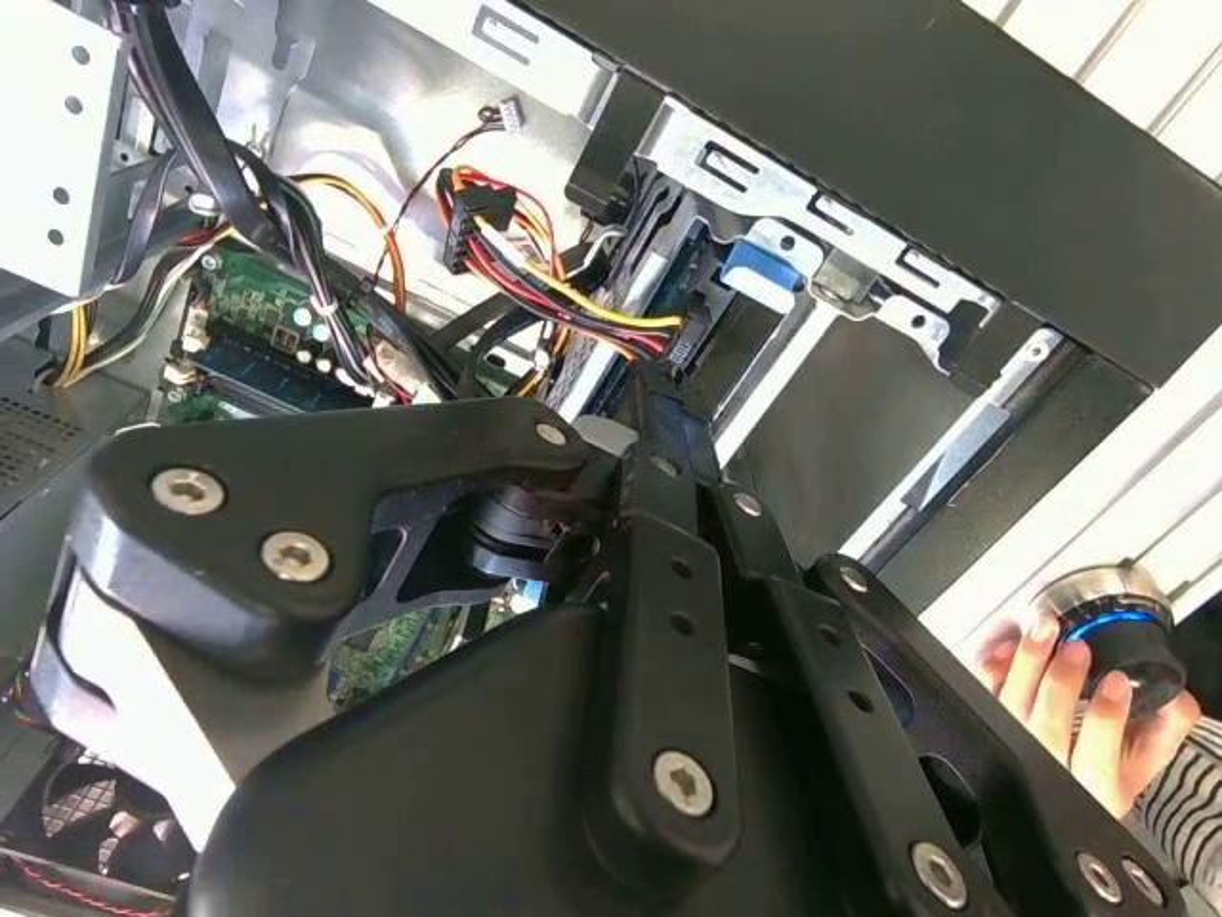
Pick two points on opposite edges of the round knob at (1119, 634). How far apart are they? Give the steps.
Physical size ~ 7.6 cm
Edges: (1086, 570), (1157, 707)
Apparent size = sqrt((1157 - 1086)**2 + (707 - 570)**2) = 154 px
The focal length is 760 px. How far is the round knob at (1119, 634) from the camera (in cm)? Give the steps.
Depth = focal length * physical size / apparent size = 760 * 7.6 / 154 = 37.5 cm
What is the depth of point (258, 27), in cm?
23.1
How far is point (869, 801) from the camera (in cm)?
6.9
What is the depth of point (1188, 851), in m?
0.633
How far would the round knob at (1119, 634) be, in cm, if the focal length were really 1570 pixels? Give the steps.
Depth = focal length * physical size / apparent size = 1570 * 7.6 / 154 = 77.5 cm
